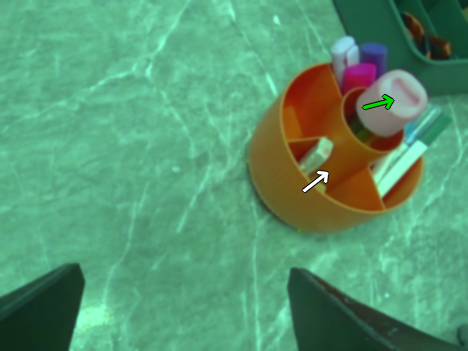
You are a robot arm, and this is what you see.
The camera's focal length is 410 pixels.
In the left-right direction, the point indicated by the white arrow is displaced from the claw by 116mm to the right.
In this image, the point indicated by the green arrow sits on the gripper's right.
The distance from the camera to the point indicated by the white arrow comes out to 361mm.
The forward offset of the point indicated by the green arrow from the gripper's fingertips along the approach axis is 186mm.
